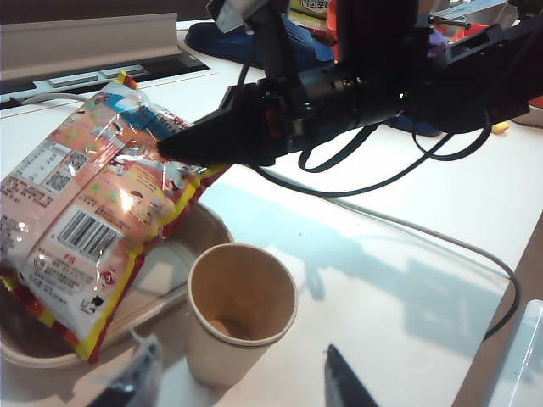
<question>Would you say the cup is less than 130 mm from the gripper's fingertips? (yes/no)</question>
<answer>no</answer>
